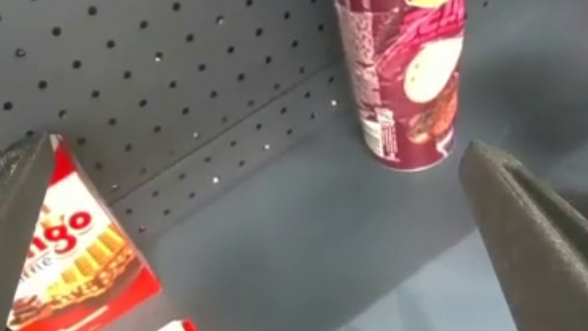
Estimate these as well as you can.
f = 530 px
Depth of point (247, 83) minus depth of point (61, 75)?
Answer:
~0.092 metres.
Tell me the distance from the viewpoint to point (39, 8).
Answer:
~0.282 metres.
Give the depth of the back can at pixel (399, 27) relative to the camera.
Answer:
~0.329 metres.
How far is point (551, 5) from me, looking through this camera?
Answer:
~0.527 metres.
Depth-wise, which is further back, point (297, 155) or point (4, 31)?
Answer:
Point (297, 155).
